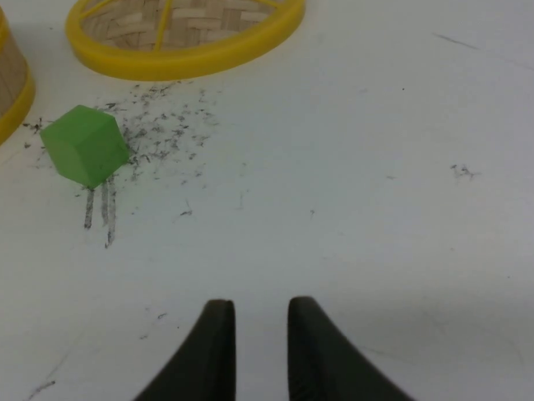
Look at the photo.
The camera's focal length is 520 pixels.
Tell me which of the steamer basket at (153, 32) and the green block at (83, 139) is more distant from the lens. The more distant is the steamer basket.
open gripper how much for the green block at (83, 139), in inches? Just about 2.0 inches.
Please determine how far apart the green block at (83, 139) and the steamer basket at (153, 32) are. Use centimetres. It comes to 15.9 centimetres.
